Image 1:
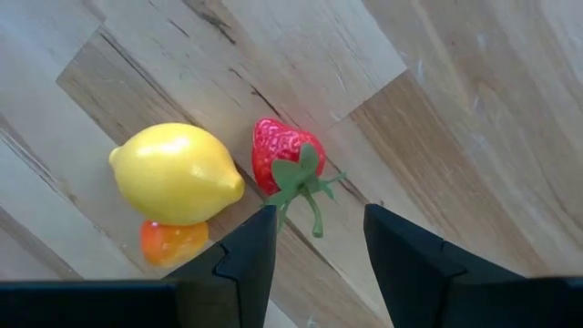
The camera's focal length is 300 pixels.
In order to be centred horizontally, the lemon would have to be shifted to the right.
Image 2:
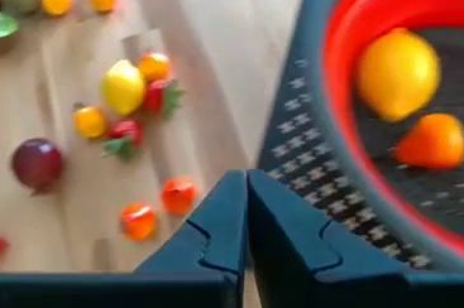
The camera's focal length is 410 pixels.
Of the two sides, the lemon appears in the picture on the right.
